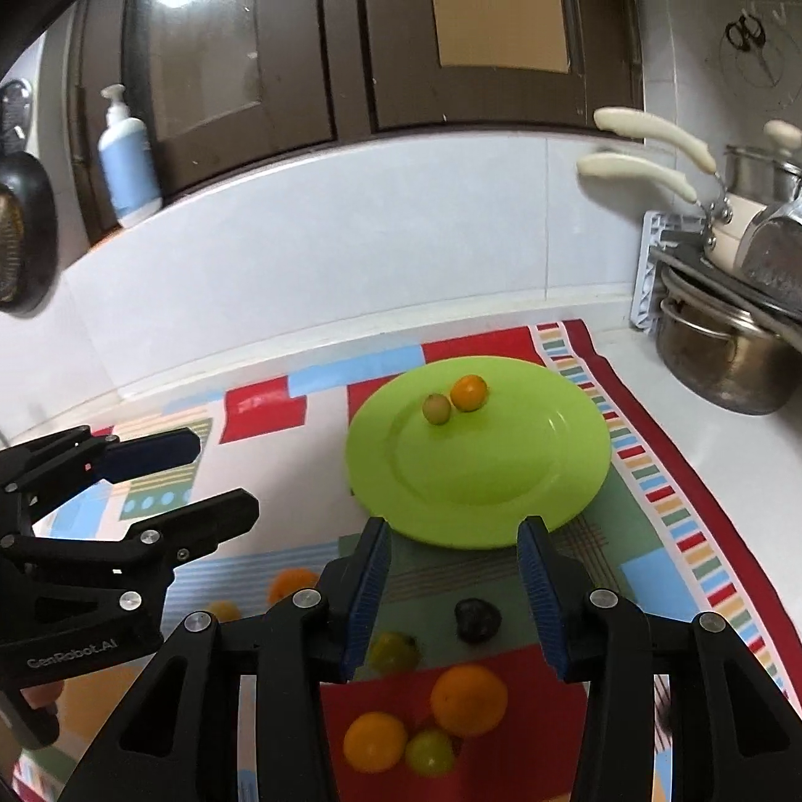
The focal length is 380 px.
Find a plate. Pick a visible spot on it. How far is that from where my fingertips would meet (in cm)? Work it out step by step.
Where the fingertips would meet: pixel (457, 529), depth ≈ 12.9 cm
Plate: pixel (460, 483), depth ≈ 28.9 cm
Forward = object depth − fingertip depth = 28.9 − 12.9 = 16.0 cm
Right of the fingertips ≈ 0.3 cm
Down from the fingertips ≈ 0.9 cm
Straight-line distance = √(forward² + right² + down²) = √(16.0² + 0.3² + 0.9²) = 16.0 cm
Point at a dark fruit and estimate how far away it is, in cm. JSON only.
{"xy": [477, 619], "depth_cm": 19.1}
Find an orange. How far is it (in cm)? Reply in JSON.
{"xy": [467, 694], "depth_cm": 14.9}
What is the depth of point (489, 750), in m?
0.148
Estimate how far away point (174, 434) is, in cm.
14.3
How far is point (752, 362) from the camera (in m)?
0.283
